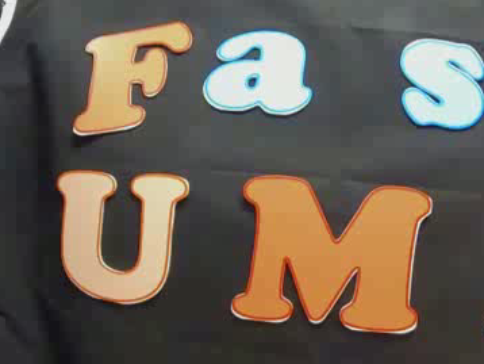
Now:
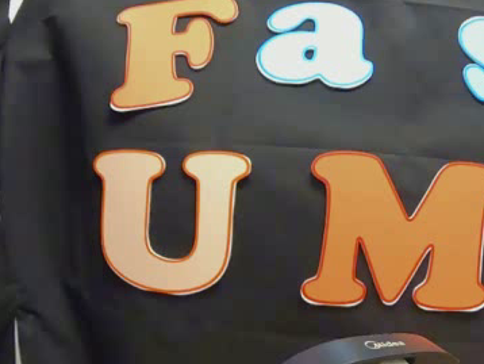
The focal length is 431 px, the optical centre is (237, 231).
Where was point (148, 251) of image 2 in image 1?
[99, 262]
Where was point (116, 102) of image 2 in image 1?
[78, 126]
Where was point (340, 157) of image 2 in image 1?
[270, 181]
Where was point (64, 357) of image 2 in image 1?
[30, 357]
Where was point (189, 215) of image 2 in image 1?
[135, 232]
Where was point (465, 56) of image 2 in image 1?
[406, 80]
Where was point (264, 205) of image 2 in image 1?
[200, 224]
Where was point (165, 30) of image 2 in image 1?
[126, 59]
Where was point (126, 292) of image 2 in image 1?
[81, 299]
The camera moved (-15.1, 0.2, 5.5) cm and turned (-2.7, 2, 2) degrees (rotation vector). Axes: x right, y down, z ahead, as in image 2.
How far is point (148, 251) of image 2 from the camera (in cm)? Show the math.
Match in image 1: (99, 262)
Lens distortion: too large to triangulate
Estimated depth ≈ 84.2 cm
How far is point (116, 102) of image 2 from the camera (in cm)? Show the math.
Match in image 1: (78, 126)
Lens distortion: too large to triangulate
Estimated depth ≈ 85.0 cm
